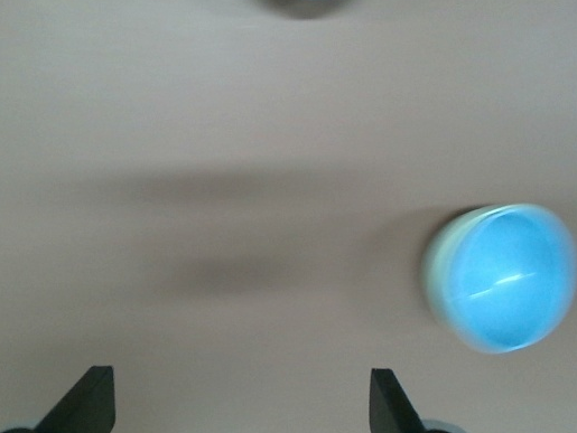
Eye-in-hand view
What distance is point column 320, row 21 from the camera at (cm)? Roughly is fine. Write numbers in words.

thirty-nine centimetres

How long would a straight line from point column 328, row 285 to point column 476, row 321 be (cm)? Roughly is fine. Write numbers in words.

sixteen centimetres

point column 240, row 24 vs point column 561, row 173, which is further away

point column 561, row 173

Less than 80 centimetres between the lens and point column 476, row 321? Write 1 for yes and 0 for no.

1

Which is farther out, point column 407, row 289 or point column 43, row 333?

point column 407, row 289

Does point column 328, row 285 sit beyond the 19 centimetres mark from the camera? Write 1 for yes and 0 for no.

1

